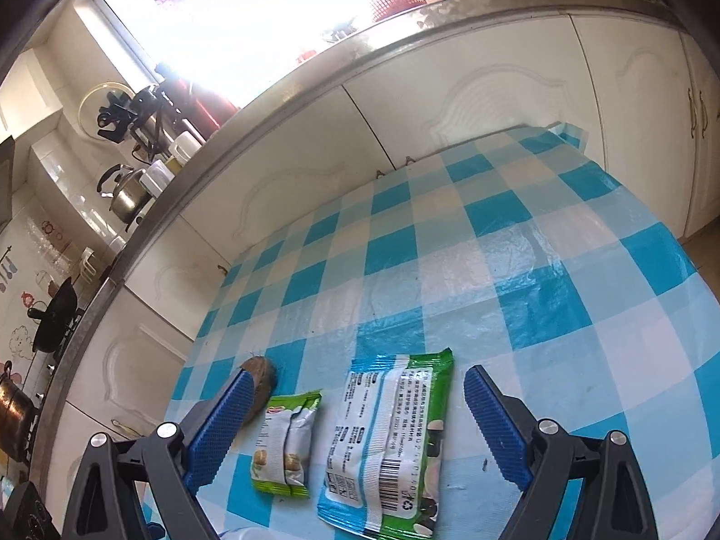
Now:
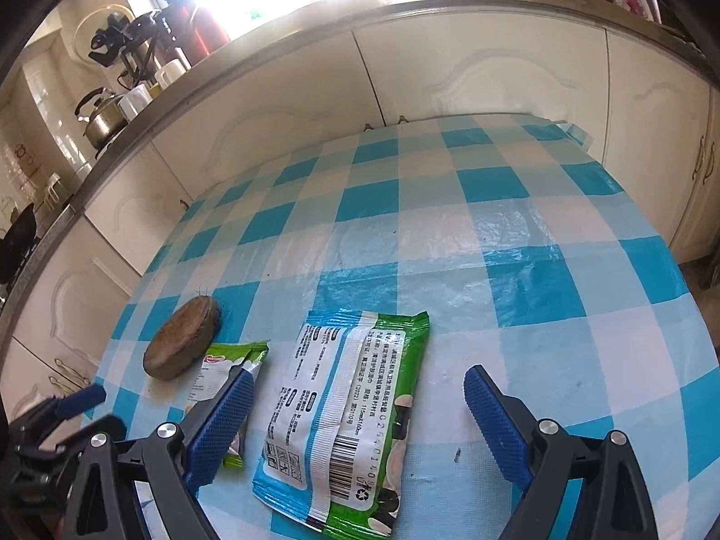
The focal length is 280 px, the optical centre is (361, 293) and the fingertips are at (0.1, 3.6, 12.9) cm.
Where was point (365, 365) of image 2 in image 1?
[402, 400]
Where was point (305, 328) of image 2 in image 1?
[350, 376]
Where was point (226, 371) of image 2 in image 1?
[286, 418]
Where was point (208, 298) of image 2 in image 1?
[263, 358]
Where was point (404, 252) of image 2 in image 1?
[426, 296]
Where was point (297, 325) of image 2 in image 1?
[343, 374]
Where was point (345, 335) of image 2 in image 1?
[383, 377]
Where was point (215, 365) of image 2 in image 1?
[276, 415]
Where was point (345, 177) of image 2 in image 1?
[367, 229]
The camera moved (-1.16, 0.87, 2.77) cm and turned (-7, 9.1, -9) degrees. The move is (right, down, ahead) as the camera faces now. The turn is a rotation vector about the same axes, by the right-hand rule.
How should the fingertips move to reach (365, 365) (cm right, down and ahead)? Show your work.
Same point in image 1: (402, 400)
Lens distortion: small
With the camera's turn undone = (402, 400) rotated by (7, -9.1, 9) degrees = (343, 363)
Shift in x = 343 − 365 = -22 px
Pixels from centre = 343 − 361 = -18 px
Depth = (focal length × move right − pixels from centre × move ahead) ÷ shift = (280 × (-1.16) − (-18) × 2.77) ÷ (-22) = (-324.8 − (-49.86)) ÷ (-22) = -274.94 ÷ (-22) = 12.5 cm
Right of the camera = (x − centre x) × depth ÷ focal length = (365 − 361) × 12.5 ÷ 280 = 0.2 cm
Down from the camera = (y − centre y) × depth ÷ focal length = (365 − 293) × 12.5 ÷ 280 = 3.2 cm
From the fingertips = (right, down, depth) − fingertips = (0.2, 3.2, 12.5) − (0.1, 3.6, 12.9) = (0.1, -0.4, -0.4) cm
Between the fingers? yes
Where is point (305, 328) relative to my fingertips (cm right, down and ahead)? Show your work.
Same point in image 1: (350, 376)
Lens distortion: small
With the camera's turn undone = (350, 376) rotated by (7, -9.1, 9) degrees = (296, 335)
Shift in x = 296 − 305 = -9 px, too small to triangulate
Depth ≈ 15.7 cm
Right of the camera = (x − centre x) × depth ÷ focal length = (305 − 361) × 15.7 ÷ 280 = -3.1 cm
Down from the camera = (y − centre y) × depth ÷ focal length = (328 − 293) × 15.7 ÷ 280 = 2.0 cm
From the fingertips = (right, down, depth) − fingertips = (-3.1, 2.0, 15.7) − (0.1, 3.6, 12.9) = (-3.2, -1.6, 2.8) cm
Between the fingers? no
